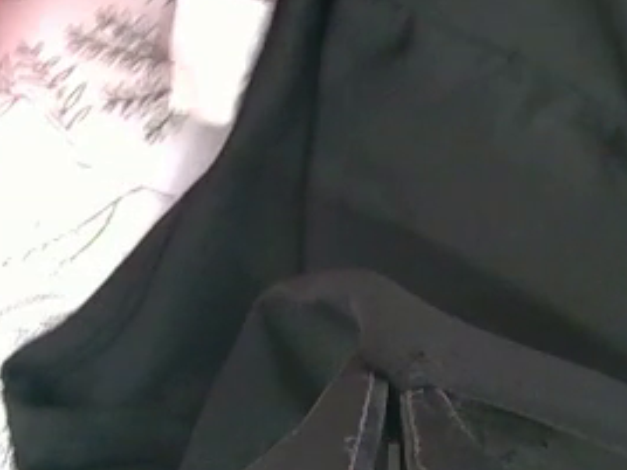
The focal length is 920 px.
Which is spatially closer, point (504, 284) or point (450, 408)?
point (450, 408)

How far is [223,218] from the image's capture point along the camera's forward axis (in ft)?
0.790

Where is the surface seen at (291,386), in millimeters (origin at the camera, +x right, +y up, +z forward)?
(-5, -38, 228)

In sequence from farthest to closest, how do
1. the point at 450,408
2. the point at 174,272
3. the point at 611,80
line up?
the point at 174,272
the point at 611,80
the point at 450,408

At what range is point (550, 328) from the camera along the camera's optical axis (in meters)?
0.239

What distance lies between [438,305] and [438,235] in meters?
0.019

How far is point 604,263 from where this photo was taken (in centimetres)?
23.4

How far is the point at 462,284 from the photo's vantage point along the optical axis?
0.784 feet

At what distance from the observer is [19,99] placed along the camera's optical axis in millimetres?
241

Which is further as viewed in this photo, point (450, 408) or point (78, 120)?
point (78, 120)

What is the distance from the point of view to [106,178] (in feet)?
0.797

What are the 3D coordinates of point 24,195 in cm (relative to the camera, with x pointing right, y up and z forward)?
(-7.5, 1.0, 24.6)

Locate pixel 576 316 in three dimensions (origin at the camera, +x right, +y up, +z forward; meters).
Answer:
(0.070, -0.022, 0.238)

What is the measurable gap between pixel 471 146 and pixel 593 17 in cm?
4.3

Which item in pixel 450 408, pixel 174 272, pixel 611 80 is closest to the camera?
pixel 450 408

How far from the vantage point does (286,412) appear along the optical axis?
0.751 feet

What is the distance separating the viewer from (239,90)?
0.232 metres

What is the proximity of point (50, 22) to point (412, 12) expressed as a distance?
9.0cm

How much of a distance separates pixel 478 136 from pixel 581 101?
2.7 centimetres

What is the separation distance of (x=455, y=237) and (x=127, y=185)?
0.281 ft

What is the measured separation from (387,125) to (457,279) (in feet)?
0.145

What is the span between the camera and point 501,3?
0.223 m

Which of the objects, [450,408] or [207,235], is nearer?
[450,408]
